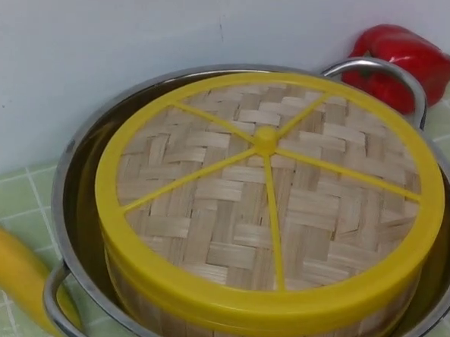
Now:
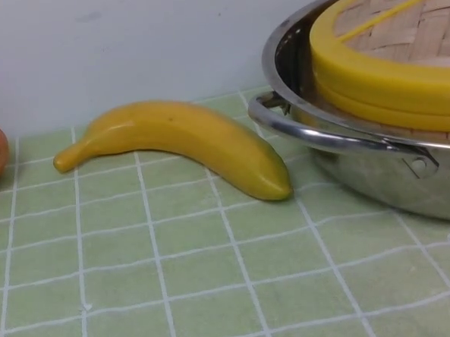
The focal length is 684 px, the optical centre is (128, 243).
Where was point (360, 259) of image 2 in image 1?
out of view
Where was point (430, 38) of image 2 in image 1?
[201, 236]
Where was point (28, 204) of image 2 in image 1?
out of view
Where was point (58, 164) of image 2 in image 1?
out of view
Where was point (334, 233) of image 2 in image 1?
out of view
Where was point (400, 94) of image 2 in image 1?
[175, 299]
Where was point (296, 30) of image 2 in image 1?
[82, 155]
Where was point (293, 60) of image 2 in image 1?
[80, 191]
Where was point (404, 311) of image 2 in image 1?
out of view
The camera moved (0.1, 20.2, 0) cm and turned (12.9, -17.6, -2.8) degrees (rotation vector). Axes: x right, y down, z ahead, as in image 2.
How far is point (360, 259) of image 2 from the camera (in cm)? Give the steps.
In image 1: out of view, so can't triangulate
Estimated depth ≈ 38.5 cm
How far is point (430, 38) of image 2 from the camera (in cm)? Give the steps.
In image 1: (201, 236)
Lens distortion: small
Without the rotation = (201, 236) rotated by (-12.9, 17.6, 2.8) degrees = (430, 409)
Disparity in y = 409 - 38 = 371 px
Pixels from centre = 409 - 243 = 166 px
Depth = (focal length * move down - pixels from centre * move ahead) / disparity = (684 * 20.2 - 166 * 0) / 371 = (13816.8 - 0) / 371 = 13816.8 / 371 = 37.2 cm
